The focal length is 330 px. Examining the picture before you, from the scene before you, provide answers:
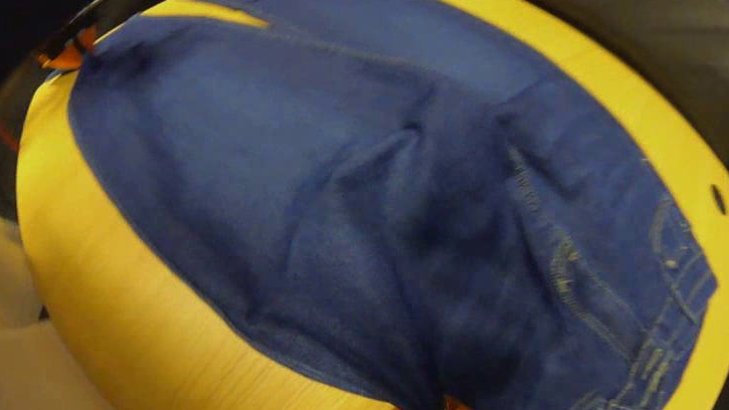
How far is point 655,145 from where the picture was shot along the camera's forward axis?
0.806 feet

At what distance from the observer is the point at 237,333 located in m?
0.152

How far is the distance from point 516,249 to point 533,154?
0.086 m

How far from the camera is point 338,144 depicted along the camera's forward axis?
0.662 feet

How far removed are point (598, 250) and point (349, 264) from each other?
16.8cm

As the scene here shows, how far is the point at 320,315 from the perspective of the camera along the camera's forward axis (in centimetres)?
15.4

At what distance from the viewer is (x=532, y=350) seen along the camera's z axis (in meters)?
0.146

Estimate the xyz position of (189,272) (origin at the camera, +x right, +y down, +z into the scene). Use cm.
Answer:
(-10.8, 3.8, 16.9)

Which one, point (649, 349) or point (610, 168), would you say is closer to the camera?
point (649, 349)

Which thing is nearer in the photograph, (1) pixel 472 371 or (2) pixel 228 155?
(1) pixel 472 371

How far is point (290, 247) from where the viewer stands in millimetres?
174

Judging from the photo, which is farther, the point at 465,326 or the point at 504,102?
the point at 504,102

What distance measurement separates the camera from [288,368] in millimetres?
144

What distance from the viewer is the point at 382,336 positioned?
148 mm

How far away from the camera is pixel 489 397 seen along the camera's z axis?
0.135m

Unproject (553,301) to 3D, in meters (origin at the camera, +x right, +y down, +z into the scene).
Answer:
(0.115, 0.063, 0.161)

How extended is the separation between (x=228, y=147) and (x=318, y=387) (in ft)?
0.586

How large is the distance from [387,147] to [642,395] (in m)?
0.273

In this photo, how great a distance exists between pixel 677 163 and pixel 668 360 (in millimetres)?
270

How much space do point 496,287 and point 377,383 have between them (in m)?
0.091

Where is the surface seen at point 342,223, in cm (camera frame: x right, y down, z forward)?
(-1.2, 1.1, 17.8)
